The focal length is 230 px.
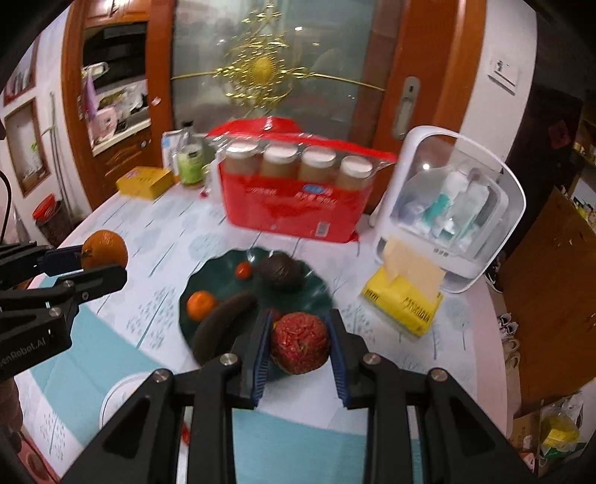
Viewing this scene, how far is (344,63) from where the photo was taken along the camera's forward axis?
380 millimetres

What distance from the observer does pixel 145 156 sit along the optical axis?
1.27 metres

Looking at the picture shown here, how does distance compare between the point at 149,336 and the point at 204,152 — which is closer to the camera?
the point at 149,336

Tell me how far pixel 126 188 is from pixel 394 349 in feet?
2.61

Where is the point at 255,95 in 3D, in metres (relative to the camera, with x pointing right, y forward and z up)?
(-0.109, 0.462, 0.406)

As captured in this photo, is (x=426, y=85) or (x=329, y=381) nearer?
(x=329, y=381)

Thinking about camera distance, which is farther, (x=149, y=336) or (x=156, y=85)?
(x=156, y=85)

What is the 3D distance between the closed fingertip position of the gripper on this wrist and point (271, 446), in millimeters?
228

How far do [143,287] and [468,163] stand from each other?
0.68 metres

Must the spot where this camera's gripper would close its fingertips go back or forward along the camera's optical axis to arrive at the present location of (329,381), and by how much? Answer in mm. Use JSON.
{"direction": "forward", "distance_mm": 160}

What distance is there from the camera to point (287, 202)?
41.0cm

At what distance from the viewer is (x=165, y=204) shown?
52.3 cm

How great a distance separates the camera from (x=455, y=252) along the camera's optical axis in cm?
34.6

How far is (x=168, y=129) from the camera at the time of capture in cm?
55.3

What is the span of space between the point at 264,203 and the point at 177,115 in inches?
18.64

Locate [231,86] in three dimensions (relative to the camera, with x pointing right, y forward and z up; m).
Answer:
(-0.177, 0.460, 0.449)

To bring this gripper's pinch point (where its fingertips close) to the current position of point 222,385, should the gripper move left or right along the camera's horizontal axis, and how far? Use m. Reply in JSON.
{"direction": "left", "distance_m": 0.027}

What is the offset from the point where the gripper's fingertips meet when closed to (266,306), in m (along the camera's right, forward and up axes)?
(-0.052, 0.227, -0.045)

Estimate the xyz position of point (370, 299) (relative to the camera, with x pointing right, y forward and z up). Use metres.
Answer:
(0.120, 0.367, -0.072)

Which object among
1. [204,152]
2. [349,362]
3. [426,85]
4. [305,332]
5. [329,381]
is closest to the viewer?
[349,362]

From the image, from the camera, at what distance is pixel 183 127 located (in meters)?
0.46

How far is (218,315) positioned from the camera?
0.29 metres

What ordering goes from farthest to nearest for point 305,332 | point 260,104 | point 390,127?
point 260,104, point 390,127, point 305,332

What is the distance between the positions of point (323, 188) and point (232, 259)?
203mm

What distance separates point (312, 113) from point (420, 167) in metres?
0.32

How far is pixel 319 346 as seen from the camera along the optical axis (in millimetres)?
101

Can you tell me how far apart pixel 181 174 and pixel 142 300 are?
374mm
